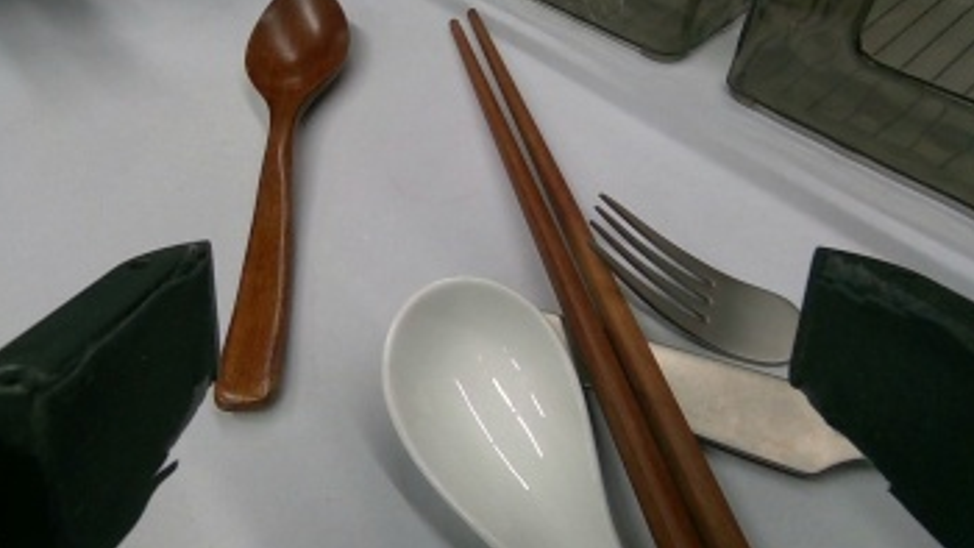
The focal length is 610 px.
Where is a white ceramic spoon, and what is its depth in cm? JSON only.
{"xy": [485, 401], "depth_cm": 13.3}
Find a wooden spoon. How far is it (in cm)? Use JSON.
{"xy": [296, 48], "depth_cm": 22.9}
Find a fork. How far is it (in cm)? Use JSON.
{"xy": [730, 315], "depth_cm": 15.5}
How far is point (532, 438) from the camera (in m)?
0.13
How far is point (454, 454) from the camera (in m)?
0.13
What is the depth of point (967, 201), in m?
0.17
